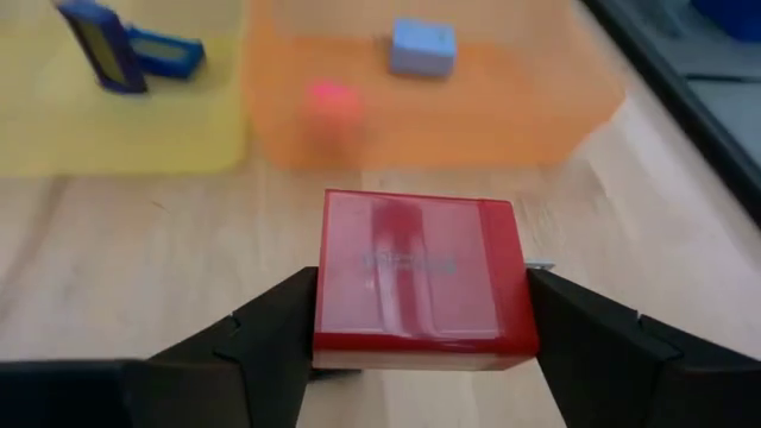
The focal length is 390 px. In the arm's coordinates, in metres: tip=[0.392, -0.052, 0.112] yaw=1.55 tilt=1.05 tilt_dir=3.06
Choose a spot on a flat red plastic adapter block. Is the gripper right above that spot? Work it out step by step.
Flat red plastic adapter block: pixel (419, 276)
Going straight down, the gripper lands at: (419, 281)
Gap right in the picture ≈ -0.003 m
Gap up in the picture ≈ -0.004 m
Picture right, in the arm's axes = (cos(yaw), sin(yaw)) = (cos(1.55), sin(1.55)) = (0.021, 1.000)
Picture up, in the arm's axes = (-sin(yaw), cos(yaw)) = (-1.000, 0.021)
Move = gap right * picture right + gap up * picture up = -0.003 * (0.021, 1.000) + (-0.004) * (-1.000, 0.021) = (0.004, -0.003) m
Goal = tip + move = (0.392, -0.052) + (0.004, -0.003) = (0.396, -0.055) m
Length of the move = sqrt(0.004^2 + (-0.003)^2) = 0.005 m
Lined up (within 0.02 m)? 0.005 < 0.02, so yes
